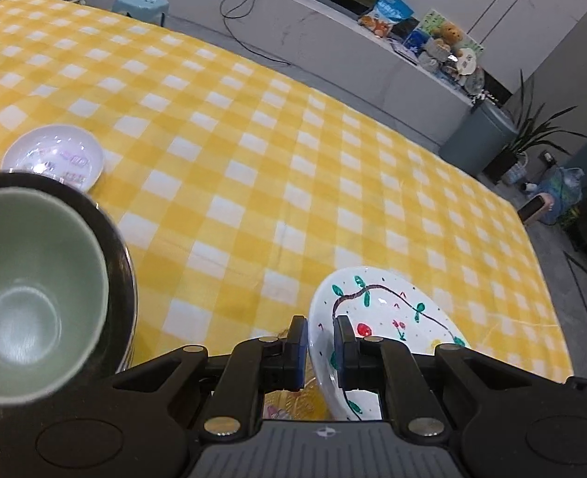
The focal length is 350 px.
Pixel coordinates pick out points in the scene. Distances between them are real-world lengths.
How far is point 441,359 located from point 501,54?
208.2 centimetres

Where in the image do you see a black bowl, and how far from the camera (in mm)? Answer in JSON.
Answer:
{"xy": [117, 257], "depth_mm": 138}

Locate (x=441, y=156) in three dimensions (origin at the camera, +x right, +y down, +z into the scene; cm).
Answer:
(77.0, -43.7, 167.1)

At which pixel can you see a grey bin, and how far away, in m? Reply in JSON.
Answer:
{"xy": [482, 136], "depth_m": 1.443}

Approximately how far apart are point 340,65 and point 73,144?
1514mm

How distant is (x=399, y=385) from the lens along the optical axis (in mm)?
72

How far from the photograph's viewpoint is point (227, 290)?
256 millimetres

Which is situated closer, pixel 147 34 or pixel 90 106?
pixel 90 106

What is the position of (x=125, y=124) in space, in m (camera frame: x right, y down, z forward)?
(-0.169, -0.113, 0.304)

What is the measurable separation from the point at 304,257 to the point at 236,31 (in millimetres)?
1523

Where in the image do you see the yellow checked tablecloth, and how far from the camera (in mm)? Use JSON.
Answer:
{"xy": [254, 155], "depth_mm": 361}

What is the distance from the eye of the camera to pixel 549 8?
118.5 centimetres

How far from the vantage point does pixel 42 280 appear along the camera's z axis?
14.4cm

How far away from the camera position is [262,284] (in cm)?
27.3

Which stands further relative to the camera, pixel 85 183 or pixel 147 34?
pixel 147 34

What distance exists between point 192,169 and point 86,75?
19.6cm

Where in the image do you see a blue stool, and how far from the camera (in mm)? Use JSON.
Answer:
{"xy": [142, 5], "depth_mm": 1036}

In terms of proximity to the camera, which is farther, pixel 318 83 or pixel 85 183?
pixel 318 83

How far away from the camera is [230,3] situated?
1.320 meters

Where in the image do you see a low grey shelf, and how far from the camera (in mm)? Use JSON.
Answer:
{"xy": [305, 19], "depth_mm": 1357}

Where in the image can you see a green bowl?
(21, 299)

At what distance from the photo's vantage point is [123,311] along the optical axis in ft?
0.416

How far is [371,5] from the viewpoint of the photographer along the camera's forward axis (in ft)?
4.792
